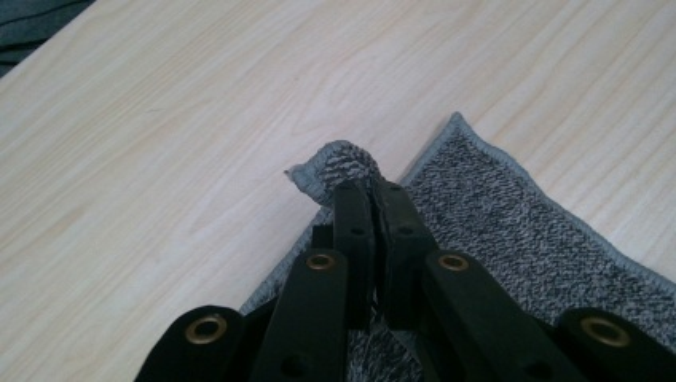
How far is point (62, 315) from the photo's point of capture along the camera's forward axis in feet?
0.573

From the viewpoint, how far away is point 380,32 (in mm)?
196

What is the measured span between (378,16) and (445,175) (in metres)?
0.102

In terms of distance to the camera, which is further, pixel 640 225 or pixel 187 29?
pixel 187 29

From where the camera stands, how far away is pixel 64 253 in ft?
0.602

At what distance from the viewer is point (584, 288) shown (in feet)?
0.473

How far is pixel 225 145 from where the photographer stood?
188 mm

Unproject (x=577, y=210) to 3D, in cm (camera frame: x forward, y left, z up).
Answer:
(15.8, -11.0, -0.9)

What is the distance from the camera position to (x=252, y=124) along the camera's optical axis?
0.190 m

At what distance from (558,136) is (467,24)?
0.078 m

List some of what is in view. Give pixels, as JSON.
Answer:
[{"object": "towel", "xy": [340, 164]}]

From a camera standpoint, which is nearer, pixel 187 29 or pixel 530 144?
pixel 530 144

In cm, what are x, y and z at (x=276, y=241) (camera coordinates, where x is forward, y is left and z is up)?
(17.1, 3.0, -2.5)

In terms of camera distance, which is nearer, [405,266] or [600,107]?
[405,266]

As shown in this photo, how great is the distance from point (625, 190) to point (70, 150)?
292 mm

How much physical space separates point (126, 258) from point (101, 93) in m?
0.105

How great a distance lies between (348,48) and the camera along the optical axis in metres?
0.195

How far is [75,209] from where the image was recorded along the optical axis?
0.190 meters
